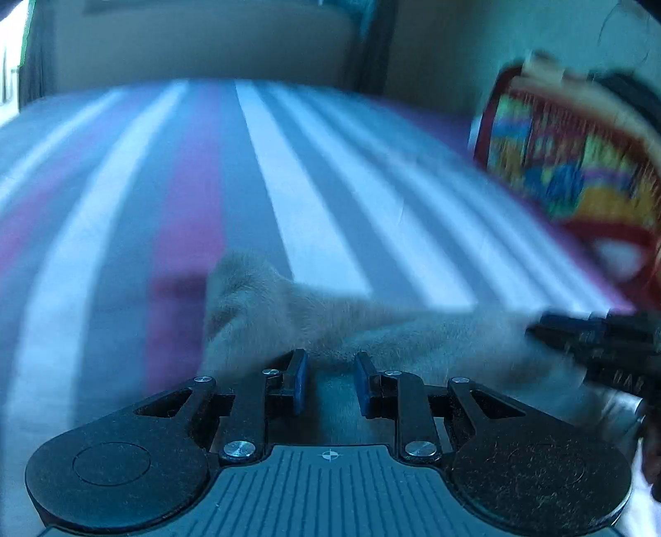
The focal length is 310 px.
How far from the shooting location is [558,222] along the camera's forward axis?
531 mm

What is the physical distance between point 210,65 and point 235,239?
1.430m

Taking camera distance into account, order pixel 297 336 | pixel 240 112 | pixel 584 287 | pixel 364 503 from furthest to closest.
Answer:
pixel 240 112 → pixel 584 287 → pixel 297 336 → pixel 364 503

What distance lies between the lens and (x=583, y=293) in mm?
338

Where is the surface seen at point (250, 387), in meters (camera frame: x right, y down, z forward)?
(-0.026, 0.032, 0.086)

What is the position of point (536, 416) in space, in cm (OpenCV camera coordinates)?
(5.4, 3.6, 6.3)

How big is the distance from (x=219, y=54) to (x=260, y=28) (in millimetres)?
247

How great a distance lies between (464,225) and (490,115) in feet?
1.870

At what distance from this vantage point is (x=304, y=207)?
297 mm

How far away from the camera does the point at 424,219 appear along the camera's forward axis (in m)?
0.337

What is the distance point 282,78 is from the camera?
4.291 ft

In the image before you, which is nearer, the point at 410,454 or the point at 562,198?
the point at 410,454

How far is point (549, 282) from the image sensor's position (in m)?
0.322

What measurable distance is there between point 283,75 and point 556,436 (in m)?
1.703

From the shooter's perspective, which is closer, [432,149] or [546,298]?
[546,298]

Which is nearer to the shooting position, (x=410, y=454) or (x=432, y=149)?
(x=410, y=454)

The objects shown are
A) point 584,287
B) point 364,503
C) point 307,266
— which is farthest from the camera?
point 584,287

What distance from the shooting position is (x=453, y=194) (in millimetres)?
421

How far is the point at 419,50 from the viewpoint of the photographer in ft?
4.559

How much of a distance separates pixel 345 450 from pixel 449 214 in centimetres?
36.1

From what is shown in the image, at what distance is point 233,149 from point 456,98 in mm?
1532

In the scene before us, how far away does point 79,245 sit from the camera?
0.611 feet

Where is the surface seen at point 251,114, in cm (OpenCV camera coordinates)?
(-15.6, -31.1, 48.7)
